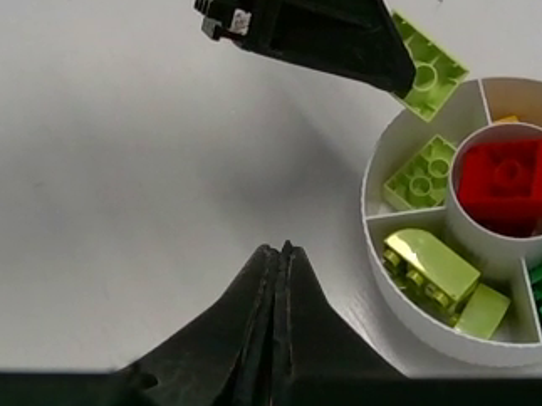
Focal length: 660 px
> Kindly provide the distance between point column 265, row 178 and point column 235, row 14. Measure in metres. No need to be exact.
The 3D distance between point column 265, row 178 and point column 235, row 14 comes to 0.22 metres.
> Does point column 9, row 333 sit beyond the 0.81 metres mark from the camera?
No.
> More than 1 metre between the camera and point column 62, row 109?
No.
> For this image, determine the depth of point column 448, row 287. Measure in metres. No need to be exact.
The range from the camera to point column 448, row 287 is 0.32 metres.
